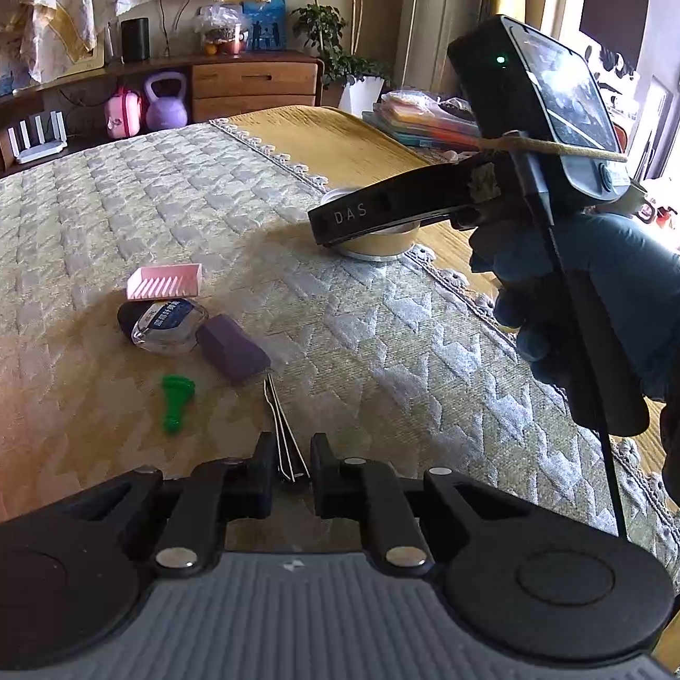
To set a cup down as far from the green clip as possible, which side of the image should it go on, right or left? right
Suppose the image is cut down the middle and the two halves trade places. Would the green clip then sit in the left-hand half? no
